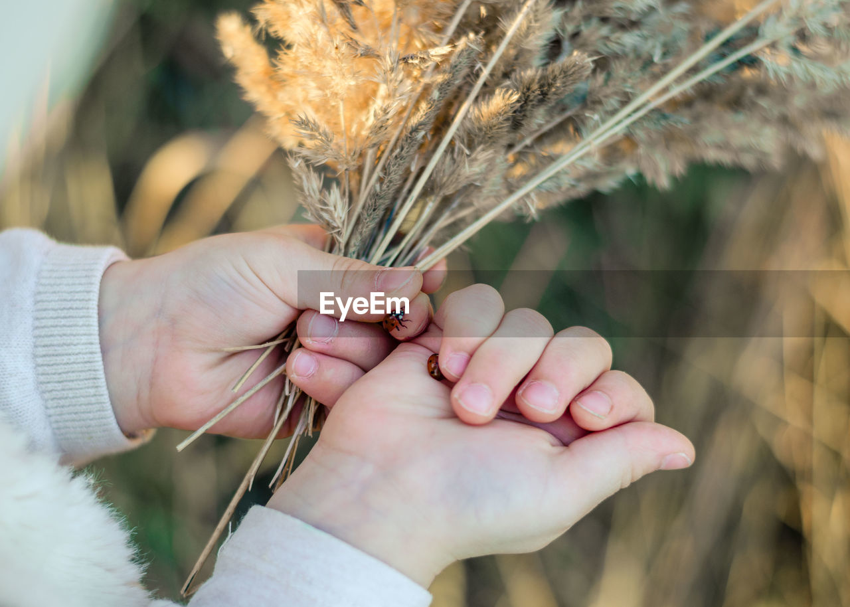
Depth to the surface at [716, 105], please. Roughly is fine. ~114 millimeters
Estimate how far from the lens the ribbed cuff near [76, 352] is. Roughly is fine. ~138 millimeters
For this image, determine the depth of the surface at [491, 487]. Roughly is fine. ~101 millimeters
